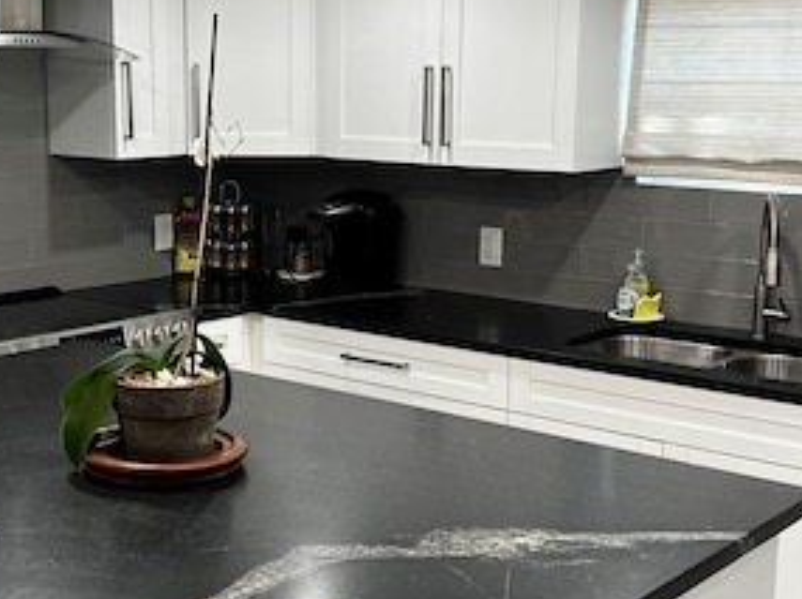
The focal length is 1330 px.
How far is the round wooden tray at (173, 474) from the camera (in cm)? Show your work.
Edges: (82, 462), (247, 459)
Real size ≈ 25.0 cm
Size in the image = sqrt((247 - 82)^2 + (462 - 459)^2) = 165 px
Distance from the camera = focal length * real size / size in the image = 1330 * 25.0 / 165 = 201.5 cm
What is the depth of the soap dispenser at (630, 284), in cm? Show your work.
Edges: (642, 250), (617, 319)
Real size ≈ 22.9 cm
Size in the image = sqrt((642 - 617)^2 + (319 - 250)^2) = 73 px
Distance from the camera = focal length * real size / size in the image = 1330 * 22.9 / 73 = 417.2 cm
